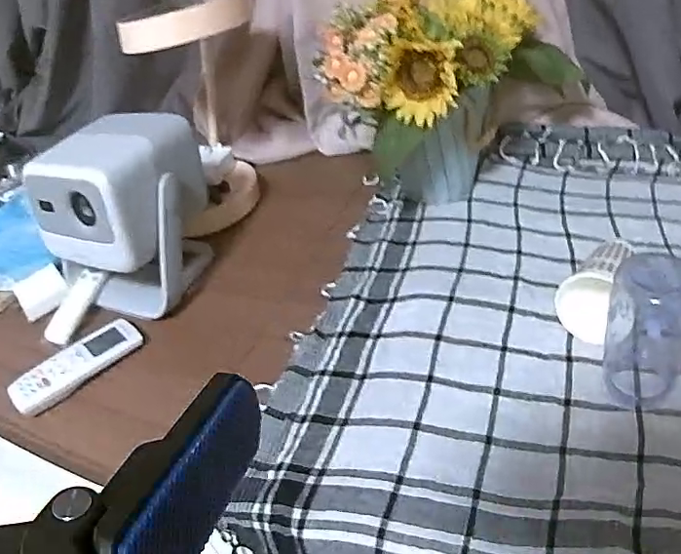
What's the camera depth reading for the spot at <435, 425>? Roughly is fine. 19 in
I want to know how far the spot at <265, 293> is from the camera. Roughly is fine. 26 in
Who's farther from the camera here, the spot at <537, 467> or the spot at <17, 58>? The spot at <17, 58>
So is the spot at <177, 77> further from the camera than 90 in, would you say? Nope
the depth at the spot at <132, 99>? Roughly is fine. 38 in
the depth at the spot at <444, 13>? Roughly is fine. 24 in
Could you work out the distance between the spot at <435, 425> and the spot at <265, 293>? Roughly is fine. 11 in
